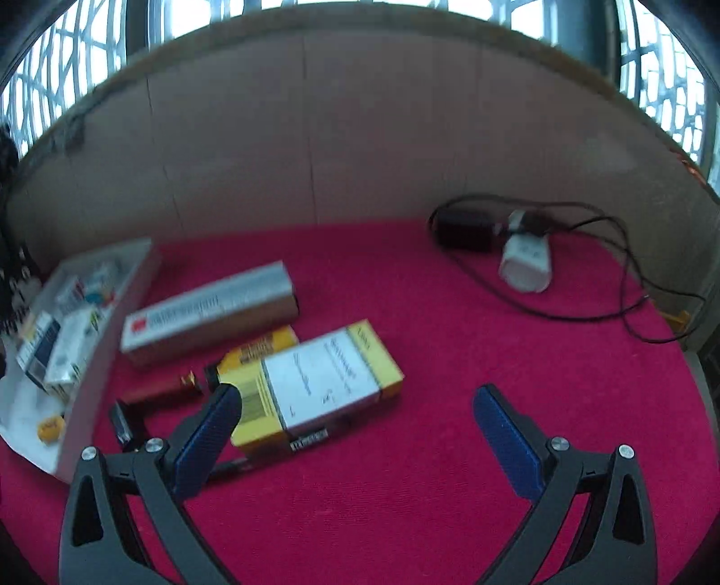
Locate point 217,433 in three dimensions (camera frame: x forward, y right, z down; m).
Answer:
(0.082, -0.051, 0.047)

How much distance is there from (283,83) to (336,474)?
1.135 ft

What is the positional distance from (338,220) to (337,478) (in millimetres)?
287

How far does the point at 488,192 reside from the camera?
318mm

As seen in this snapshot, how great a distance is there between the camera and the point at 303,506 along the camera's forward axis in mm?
128

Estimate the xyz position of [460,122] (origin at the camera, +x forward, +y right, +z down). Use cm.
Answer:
(25.4, 11.9, -20.9)

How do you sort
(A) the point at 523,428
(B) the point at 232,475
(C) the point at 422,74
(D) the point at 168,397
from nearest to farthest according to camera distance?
(A) the point at 523,428, (B) the point at 232,475, (D) the point at 168,397, (C) the point at 422,74

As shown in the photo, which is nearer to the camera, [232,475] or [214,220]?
[232,475]

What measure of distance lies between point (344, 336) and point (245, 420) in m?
0.087

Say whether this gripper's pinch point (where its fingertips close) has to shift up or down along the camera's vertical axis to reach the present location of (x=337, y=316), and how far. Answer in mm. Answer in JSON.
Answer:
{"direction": "up", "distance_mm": 26}

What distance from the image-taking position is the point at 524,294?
0.243 metres

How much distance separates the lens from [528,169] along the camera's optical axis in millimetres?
292

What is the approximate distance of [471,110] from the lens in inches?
9.60

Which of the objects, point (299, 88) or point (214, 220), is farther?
point (214, 220)

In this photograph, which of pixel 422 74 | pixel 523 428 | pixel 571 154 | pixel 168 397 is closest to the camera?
pixel 523 428

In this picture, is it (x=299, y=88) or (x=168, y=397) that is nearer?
(x=168, y=397)

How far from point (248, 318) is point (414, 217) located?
0.242 m

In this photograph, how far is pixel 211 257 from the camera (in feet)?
1.000

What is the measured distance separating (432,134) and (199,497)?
396 mm

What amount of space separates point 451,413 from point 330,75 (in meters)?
0.325

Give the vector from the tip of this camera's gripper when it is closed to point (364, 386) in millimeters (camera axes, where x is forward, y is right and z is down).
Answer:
(33, 3, 14)

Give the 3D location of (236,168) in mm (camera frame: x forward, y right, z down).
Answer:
(274, -142, -157)

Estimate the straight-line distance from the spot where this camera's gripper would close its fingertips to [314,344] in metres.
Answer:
0.064

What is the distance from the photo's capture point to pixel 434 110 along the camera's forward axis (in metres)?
0.246

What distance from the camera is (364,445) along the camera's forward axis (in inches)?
6.15

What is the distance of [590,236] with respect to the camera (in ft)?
1.085

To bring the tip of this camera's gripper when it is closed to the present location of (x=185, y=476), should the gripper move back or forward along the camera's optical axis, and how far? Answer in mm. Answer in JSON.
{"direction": "back", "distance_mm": 72}
